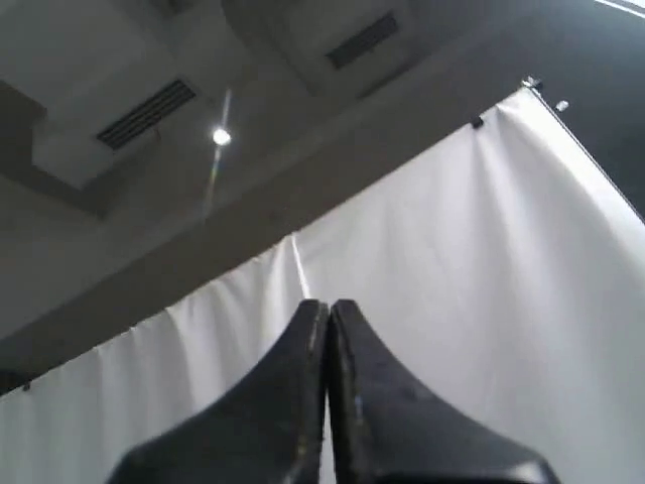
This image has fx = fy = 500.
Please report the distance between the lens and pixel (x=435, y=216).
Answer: 885 millimetres.
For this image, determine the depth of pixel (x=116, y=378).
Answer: 1068 millimetres.
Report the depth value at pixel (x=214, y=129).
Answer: 2275 millimetres.
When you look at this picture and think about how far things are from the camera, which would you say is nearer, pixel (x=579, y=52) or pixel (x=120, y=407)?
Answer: Pixel (x=120, y=407).
